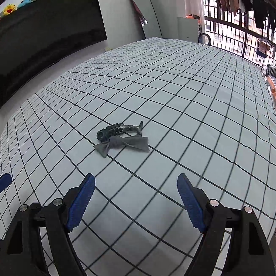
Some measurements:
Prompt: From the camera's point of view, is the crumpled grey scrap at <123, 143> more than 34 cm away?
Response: No.

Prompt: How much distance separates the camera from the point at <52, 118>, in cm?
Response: About 27.5 cm from the camera.

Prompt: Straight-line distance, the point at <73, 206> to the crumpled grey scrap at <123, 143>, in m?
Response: My estimate is 0.127 m.

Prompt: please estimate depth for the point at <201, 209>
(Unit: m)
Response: Roughly 0.066 m from the viewpoint.

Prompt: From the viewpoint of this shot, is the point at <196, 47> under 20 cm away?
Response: No.

